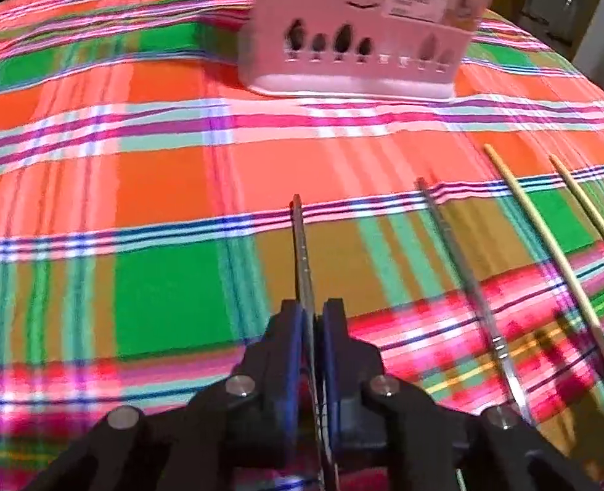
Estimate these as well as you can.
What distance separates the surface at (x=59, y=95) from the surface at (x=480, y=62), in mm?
about 323 millimeters

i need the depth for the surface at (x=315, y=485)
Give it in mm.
about 99 millimeters

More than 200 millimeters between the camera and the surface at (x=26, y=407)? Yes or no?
no

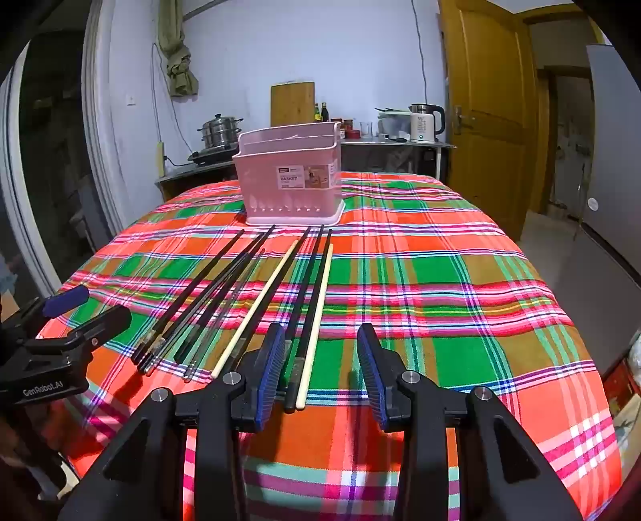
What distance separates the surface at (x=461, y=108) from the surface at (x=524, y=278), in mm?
about 1475 millimeters

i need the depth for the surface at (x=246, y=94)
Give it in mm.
about 1389 millimeters

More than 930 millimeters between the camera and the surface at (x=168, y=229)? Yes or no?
no

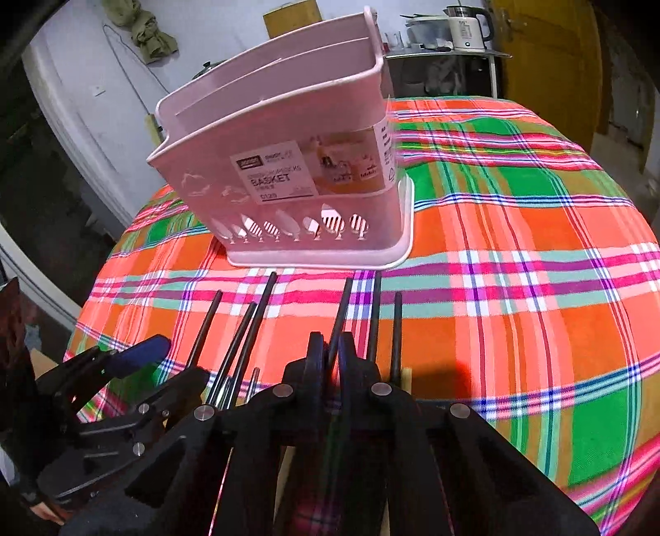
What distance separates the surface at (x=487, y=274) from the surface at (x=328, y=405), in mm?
about 109 millimeters

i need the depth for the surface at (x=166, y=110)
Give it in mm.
about 123 millimeters

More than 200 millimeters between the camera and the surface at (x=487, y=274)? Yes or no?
no

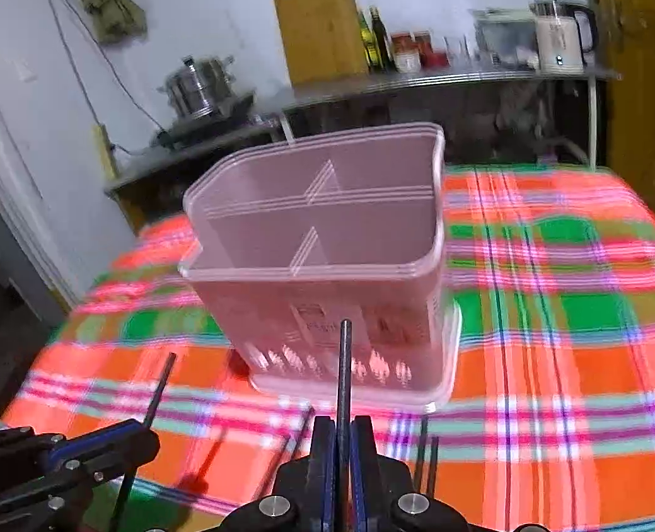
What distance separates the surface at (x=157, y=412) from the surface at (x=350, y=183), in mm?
about 223 millimeters

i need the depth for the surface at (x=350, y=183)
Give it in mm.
about 244 millimeters

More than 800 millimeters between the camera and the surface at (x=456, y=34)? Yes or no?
yes

